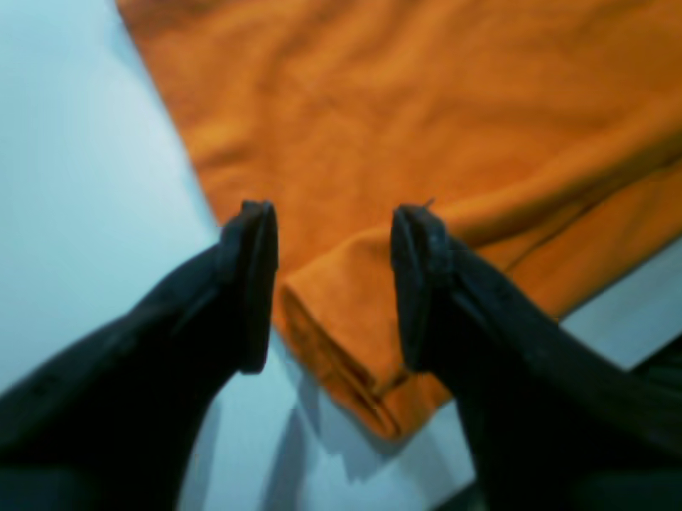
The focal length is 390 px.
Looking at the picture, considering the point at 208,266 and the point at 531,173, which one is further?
the point at 531,173

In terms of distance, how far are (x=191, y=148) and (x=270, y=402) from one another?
131mm

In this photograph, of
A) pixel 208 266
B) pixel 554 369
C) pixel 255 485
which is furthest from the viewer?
pixel 255 485

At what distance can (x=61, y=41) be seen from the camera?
0.199 m

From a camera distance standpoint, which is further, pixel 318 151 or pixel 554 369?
pixel 318 151

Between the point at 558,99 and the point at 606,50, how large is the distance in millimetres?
51

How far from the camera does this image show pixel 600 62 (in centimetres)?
23.5

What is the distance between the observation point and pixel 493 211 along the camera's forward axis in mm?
196

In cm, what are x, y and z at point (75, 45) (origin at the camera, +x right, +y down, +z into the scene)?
(-13.9, -11.0, 20.0)

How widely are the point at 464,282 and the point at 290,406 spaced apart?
0.136 meters

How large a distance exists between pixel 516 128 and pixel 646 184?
0.084 metres

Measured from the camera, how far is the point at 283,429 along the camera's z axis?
18.1 cm

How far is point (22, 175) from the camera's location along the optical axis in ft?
0.608

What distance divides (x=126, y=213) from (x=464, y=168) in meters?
0.178

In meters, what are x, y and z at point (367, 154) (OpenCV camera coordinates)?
(0.014, -0.054, 0.209)

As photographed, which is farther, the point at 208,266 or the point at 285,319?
the point at 285,319

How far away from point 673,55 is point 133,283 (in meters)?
0.346

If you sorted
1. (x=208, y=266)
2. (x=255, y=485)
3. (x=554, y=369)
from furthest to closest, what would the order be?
(x=255, y=485)
(x=208, y=266)
(x=554, y=369)

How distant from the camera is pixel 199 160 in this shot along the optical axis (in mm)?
194

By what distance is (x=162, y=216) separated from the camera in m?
0.191

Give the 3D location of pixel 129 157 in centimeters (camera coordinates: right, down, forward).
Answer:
(-10.7, -4.9, 19.4)

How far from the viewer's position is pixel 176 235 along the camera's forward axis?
0.622 ft

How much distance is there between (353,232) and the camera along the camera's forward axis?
0.198 meters
